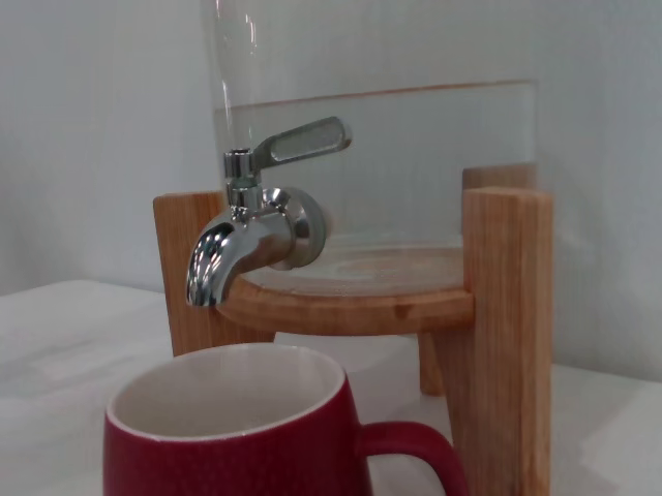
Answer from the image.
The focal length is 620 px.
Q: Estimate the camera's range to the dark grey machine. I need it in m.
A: I can't answer that: there isn't a dark grey machine in the photo.
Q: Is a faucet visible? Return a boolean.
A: True
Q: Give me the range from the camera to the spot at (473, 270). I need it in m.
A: About 0.239 meters from the camera.
